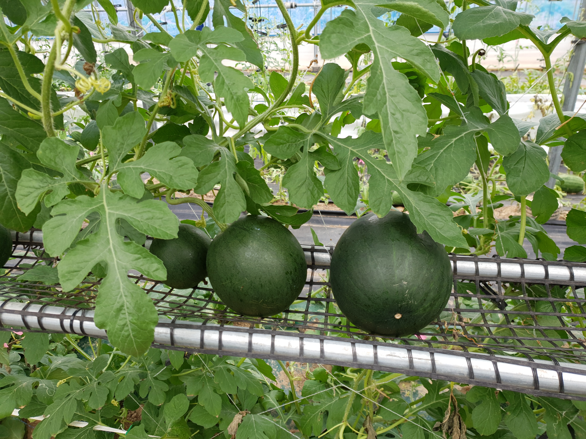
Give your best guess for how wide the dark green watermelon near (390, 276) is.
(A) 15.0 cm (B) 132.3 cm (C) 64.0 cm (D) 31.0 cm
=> A
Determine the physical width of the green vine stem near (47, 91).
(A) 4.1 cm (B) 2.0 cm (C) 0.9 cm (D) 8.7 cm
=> C
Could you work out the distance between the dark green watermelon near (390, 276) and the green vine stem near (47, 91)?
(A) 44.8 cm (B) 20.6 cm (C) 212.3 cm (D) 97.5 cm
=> A
